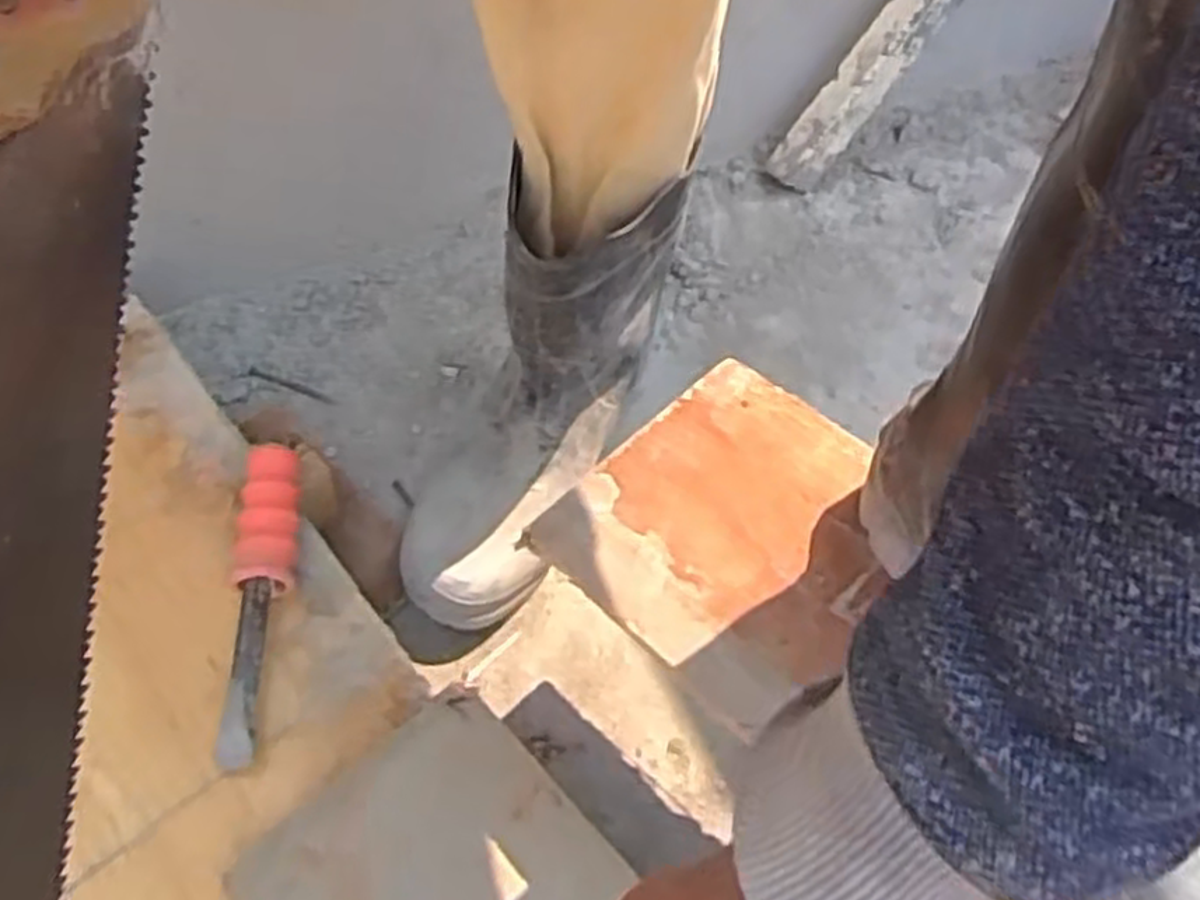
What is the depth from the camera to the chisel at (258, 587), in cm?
57.9
